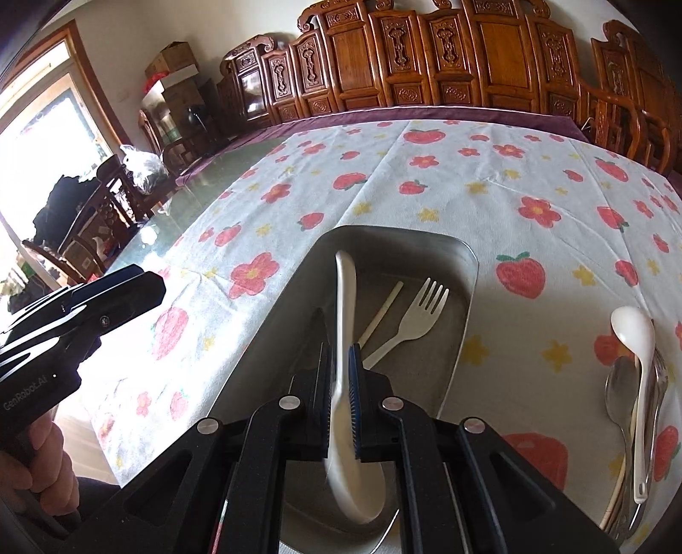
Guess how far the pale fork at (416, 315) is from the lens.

19.0 cm

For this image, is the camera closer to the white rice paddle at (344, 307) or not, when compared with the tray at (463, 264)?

yes

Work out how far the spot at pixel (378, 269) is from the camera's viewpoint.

22.7 cm

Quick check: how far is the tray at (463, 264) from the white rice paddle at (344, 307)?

9.4 cm

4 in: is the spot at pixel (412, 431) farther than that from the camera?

no

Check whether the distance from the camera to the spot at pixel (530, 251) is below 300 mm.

yes

